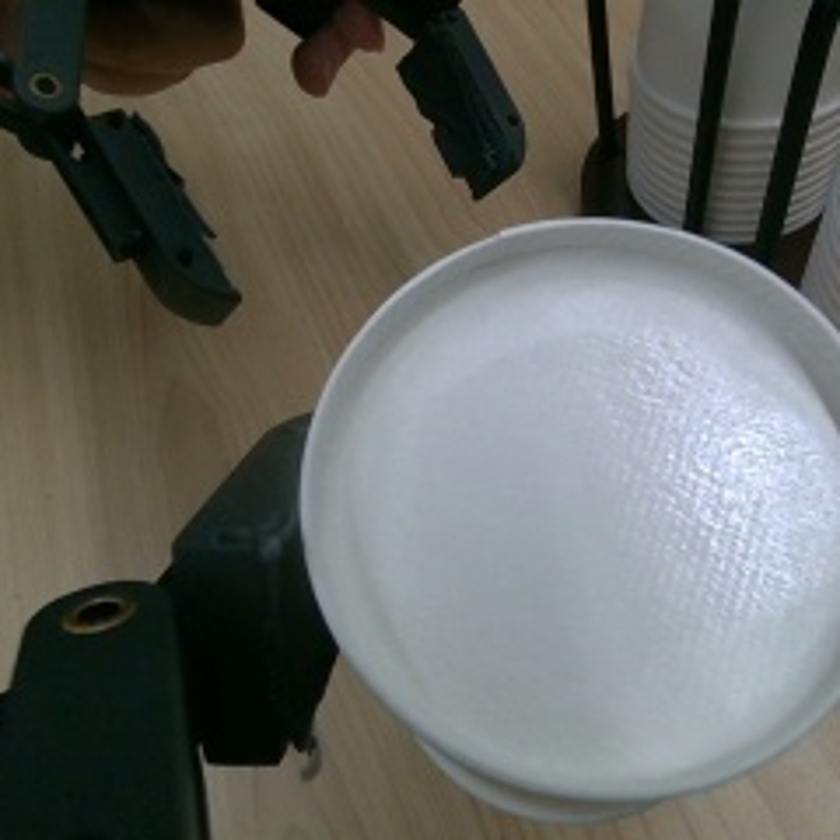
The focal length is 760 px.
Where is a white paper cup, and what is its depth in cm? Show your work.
Pixel: (603, 526)
Edge pixels: (402, 286), (802, 731)
Apparent size = sqrt((802 - 402)**2 + (731 - 286)**2) = 598 px
Physical size ~ 5.6 cm
Distance = focal length * physical size / apparent size = 760 * 5.6 / 598 = 7.1 cm
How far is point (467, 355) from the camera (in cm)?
8.0
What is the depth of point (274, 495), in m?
0.08
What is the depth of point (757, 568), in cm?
7.3
